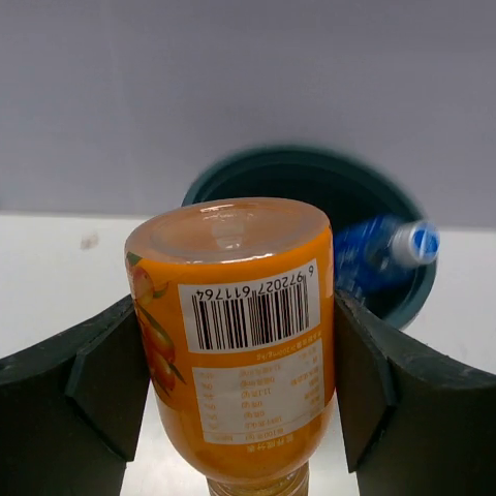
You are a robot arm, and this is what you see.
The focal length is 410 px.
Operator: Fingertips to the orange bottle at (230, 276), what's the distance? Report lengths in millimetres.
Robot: 57 millimetres
